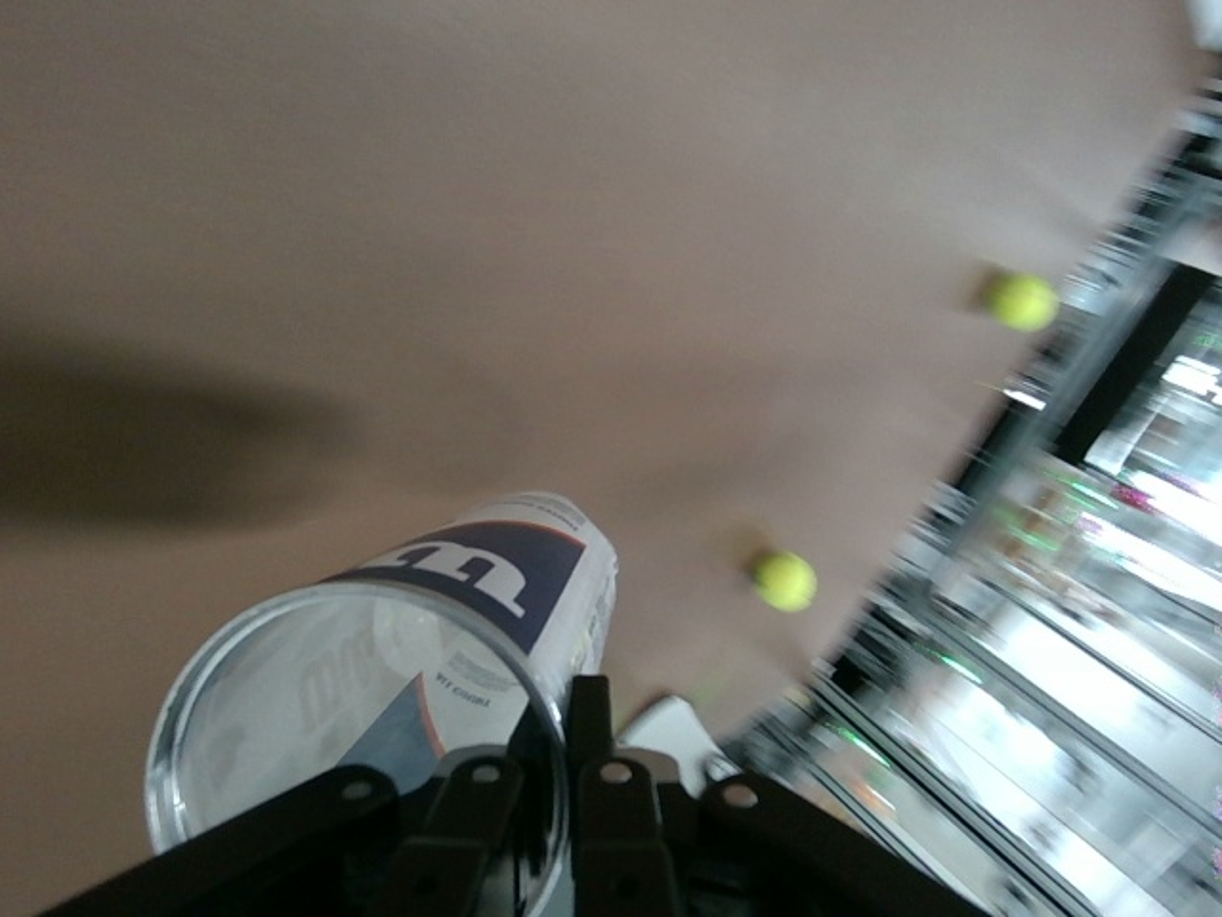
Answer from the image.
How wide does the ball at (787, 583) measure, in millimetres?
approximately 73 mm
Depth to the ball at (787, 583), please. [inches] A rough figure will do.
approximately 34 in
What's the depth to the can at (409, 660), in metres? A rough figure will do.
approximately 0.20 m
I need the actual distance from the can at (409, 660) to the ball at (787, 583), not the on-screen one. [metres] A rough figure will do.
approximately 0.73 m
